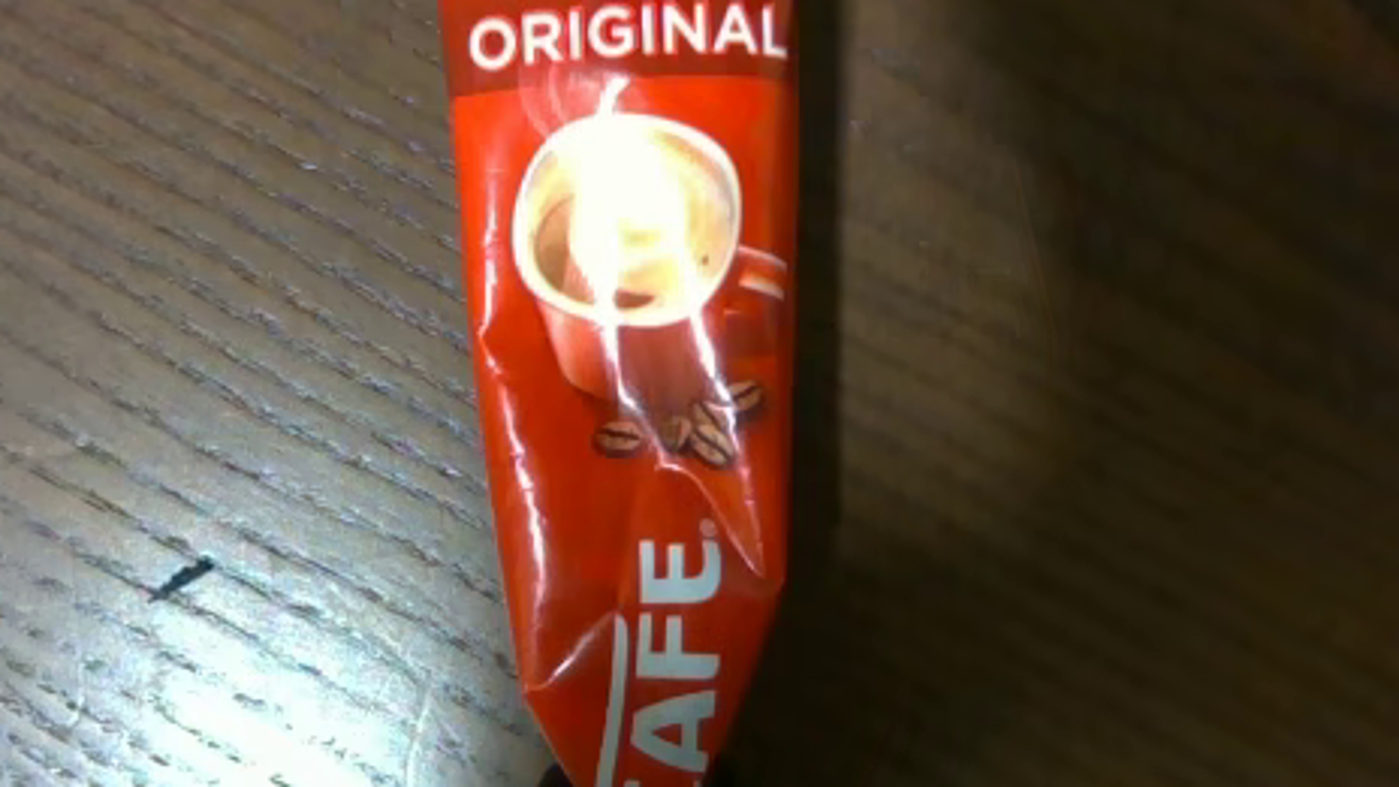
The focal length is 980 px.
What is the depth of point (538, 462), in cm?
8.5
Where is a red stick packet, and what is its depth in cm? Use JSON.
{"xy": [613, 46], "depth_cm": 8.0}
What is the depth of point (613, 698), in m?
0.084
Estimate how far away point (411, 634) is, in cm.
9.7
